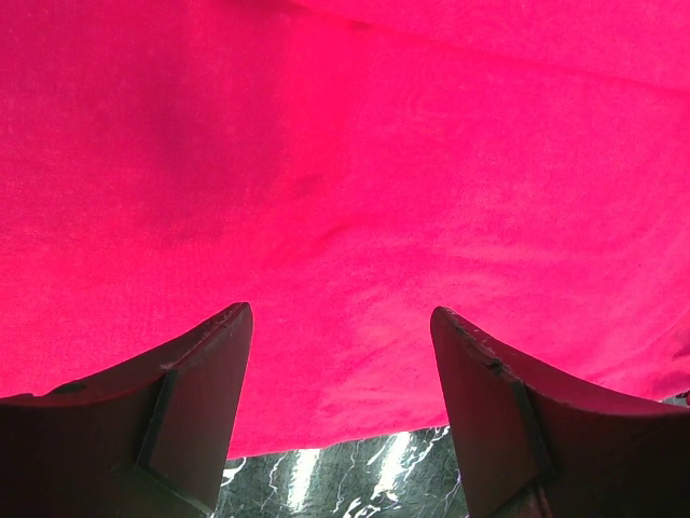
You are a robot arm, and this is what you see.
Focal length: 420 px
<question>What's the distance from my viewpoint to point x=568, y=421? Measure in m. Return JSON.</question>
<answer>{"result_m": 0.060}</answer>
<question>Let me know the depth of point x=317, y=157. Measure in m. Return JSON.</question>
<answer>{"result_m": 0.178}</answer>
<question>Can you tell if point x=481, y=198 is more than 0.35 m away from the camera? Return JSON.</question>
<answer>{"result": false}</answer>
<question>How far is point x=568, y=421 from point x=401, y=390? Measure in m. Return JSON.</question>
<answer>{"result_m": 0.212}</answer>
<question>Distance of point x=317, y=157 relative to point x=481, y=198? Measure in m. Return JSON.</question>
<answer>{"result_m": 0.097}</answer>
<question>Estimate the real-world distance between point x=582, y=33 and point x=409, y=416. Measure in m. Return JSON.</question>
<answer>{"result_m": 0.239}</answer>
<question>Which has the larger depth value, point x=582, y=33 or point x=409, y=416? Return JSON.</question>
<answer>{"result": "point x=409, y=416"}</answer>
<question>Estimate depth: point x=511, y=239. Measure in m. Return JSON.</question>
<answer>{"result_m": 0.248}</answer>
